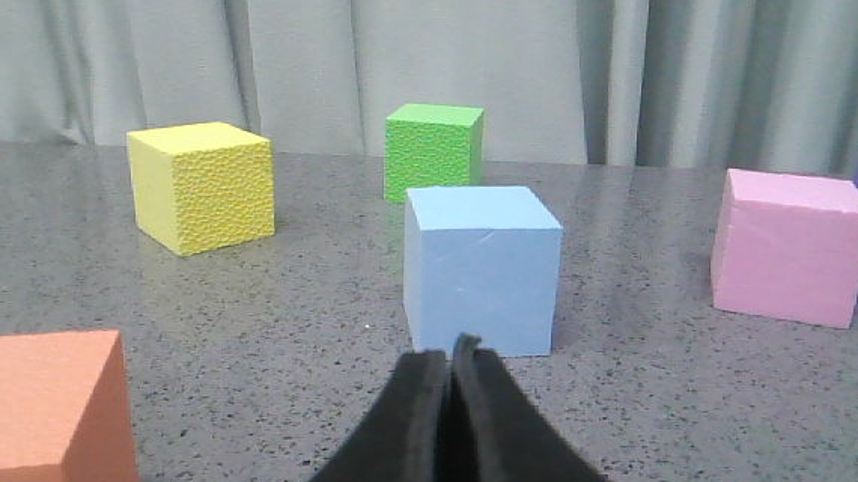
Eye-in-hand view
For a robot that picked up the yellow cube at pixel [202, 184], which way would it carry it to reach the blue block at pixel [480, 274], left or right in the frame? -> right
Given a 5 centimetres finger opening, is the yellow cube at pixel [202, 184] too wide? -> yes
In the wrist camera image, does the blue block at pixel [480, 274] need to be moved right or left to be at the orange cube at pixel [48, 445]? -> left
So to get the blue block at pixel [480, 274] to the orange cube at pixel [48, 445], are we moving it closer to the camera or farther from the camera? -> closer
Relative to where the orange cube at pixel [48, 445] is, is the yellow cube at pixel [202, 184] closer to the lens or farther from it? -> farther
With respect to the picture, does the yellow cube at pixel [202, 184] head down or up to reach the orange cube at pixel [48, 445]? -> down
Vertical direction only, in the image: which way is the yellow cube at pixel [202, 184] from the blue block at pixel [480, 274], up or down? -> up
